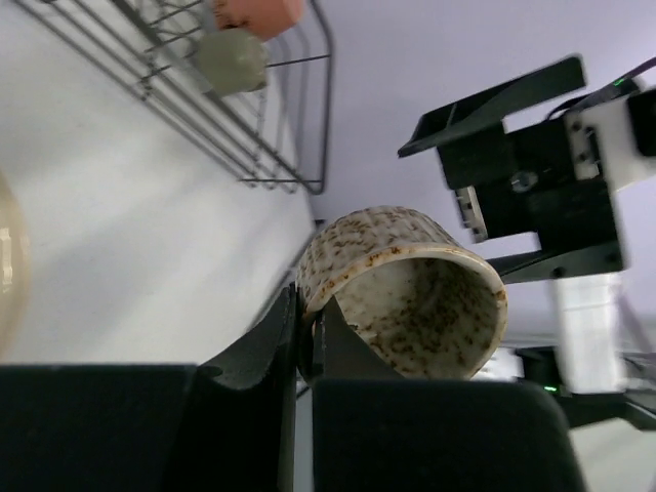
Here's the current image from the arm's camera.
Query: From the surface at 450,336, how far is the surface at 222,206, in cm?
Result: The distance is about 38.5 cm.
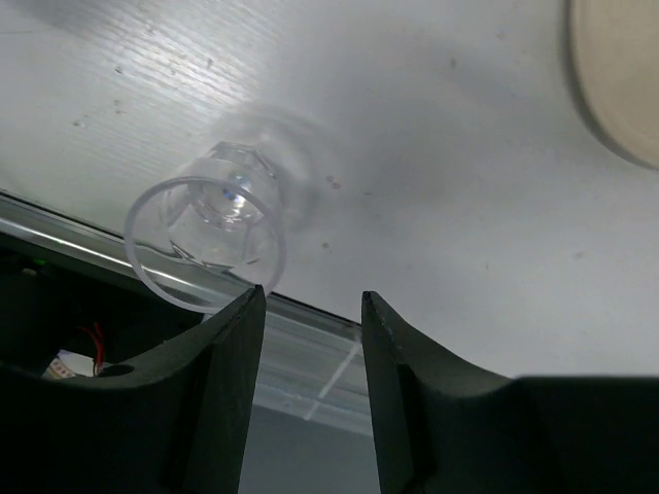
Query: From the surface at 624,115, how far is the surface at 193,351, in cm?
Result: The distance is about 23.2 cm.
